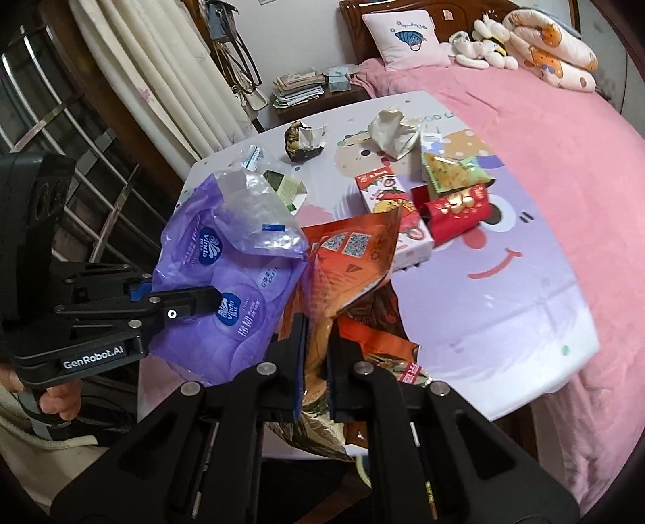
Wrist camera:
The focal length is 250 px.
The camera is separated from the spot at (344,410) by 6.8 cm.
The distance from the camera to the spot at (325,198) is 37.7 cm.
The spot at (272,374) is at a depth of 7.6 cm.
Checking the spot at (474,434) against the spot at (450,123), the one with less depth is the spot at (474,434).
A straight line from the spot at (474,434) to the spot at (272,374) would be 7.0 cm long.
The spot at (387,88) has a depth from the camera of 90.2 cm.
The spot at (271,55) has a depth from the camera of 111.2 cm.
